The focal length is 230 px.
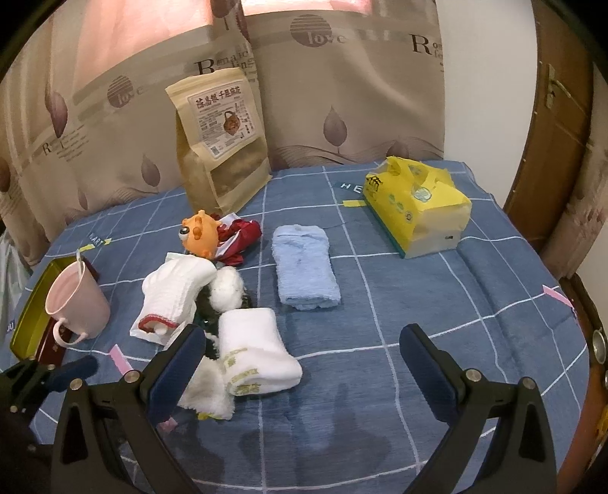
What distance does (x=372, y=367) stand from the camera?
192 mm

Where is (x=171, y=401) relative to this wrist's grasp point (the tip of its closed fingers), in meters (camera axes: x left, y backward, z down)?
(0.051, 0.062, 0.018)

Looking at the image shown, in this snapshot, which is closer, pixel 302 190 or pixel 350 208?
pixel 350 208

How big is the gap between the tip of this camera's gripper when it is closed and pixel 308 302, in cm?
10.8

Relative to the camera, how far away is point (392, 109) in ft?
1.313

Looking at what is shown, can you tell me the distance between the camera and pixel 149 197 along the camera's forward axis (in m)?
0.483

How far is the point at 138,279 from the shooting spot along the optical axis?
0.294 metres

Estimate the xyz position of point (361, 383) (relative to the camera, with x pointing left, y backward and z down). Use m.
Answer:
(-0.052, -0.182, 0.111)

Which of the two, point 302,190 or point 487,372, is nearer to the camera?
point 487,372

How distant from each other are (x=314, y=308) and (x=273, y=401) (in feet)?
0.352

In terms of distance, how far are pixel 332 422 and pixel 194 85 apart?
43.9cm

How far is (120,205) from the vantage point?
0.487 meters

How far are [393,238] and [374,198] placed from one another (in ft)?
0.248

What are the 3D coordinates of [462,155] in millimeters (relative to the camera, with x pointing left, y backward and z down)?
(-422, -470, -270)

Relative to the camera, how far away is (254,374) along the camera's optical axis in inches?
5.84

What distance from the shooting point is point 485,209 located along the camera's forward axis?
36.2cm

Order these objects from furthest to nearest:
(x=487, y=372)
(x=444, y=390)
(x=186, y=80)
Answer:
(x=186, y=80) → (x=487, y=372) → (x=444, y=390)

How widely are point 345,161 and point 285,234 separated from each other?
328 mm

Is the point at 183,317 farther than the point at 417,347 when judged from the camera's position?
Yes

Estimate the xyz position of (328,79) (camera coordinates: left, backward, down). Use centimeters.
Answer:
(-5.1, -36.2, -35.2)

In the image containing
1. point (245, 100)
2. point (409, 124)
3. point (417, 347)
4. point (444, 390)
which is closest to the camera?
point (444, 390)

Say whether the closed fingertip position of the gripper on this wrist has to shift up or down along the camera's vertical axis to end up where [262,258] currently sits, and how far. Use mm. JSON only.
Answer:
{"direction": "up", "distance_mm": 35}

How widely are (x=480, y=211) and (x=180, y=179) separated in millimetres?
667

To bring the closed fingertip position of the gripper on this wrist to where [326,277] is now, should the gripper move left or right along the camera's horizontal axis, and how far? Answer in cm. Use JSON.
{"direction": "right", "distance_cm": 2.3}

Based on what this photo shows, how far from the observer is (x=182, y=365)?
0.080 meters

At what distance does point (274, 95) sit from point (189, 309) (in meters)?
0.414

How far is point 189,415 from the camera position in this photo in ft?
0.536
